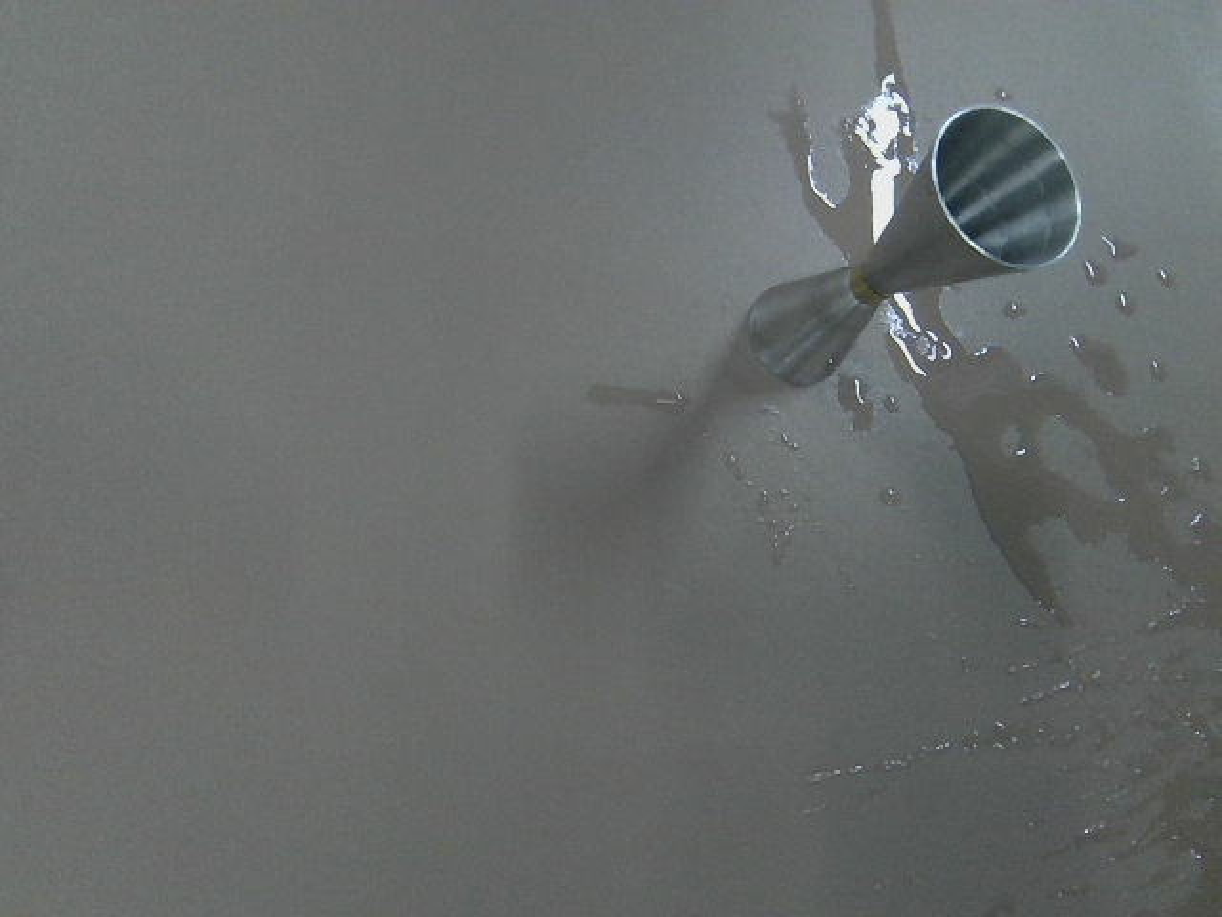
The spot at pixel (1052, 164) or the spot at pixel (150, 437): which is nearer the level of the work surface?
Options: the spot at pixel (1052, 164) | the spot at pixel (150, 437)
the spot at pixel (150, 437)
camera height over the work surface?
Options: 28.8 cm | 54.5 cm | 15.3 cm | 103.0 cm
28.8 cm
